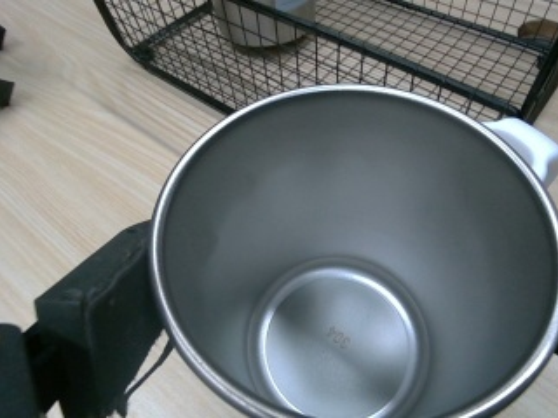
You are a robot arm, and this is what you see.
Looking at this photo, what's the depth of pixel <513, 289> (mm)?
80 mm.
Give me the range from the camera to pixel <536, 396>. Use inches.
6.6 in.
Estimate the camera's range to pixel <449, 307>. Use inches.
3.9 in.
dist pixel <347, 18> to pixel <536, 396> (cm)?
34.1 cm.
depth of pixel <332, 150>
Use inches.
4.1 in.
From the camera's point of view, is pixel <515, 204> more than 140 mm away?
No.
